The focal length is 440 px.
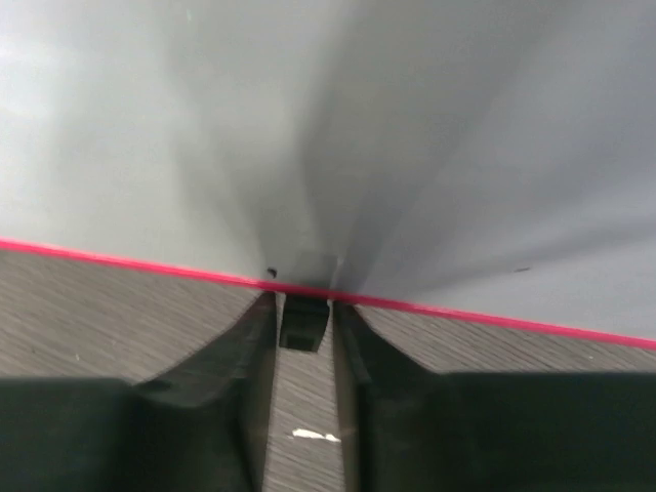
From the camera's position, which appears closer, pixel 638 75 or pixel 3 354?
pixel 638 75

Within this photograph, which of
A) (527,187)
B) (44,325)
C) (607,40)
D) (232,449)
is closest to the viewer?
(232,449)

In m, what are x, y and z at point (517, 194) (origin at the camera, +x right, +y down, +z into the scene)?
(0.065, -0.018, 0.155)

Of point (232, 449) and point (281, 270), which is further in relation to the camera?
point (281, 270)

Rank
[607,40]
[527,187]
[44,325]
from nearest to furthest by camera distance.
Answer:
[607,40]
[527,187]
[44,325]

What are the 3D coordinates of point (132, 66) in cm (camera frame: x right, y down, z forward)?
(-6.0, -5.6, 13.5)

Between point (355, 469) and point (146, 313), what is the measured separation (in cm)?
12.0

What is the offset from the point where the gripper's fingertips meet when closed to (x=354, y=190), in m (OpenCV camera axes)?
(0.017, -0.038, 0.000)

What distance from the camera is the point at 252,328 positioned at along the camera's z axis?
0.361 ft

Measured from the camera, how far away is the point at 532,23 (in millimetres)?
133

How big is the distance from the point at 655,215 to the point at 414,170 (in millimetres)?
84

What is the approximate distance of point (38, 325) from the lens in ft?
0.58

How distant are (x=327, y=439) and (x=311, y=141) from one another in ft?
0.43

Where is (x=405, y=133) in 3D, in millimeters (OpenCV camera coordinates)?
(25, -36, 146)

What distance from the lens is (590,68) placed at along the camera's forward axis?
13.8cm

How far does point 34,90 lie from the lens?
0.442ft

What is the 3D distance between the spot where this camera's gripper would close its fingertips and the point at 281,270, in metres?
0.02

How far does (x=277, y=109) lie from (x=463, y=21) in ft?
0.20

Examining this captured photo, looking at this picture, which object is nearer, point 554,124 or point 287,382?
point 554,124

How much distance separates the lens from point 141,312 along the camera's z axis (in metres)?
0.17

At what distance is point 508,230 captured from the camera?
0.526 feet

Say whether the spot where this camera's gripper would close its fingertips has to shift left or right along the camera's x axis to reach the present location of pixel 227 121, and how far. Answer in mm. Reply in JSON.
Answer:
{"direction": "left", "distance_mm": 24}

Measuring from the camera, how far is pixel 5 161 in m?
0.14

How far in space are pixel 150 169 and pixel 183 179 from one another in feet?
0.04

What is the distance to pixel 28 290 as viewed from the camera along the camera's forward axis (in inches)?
6.69

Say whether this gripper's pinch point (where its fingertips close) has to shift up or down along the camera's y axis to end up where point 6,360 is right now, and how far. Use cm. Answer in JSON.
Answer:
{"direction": "down", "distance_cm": 2.9}
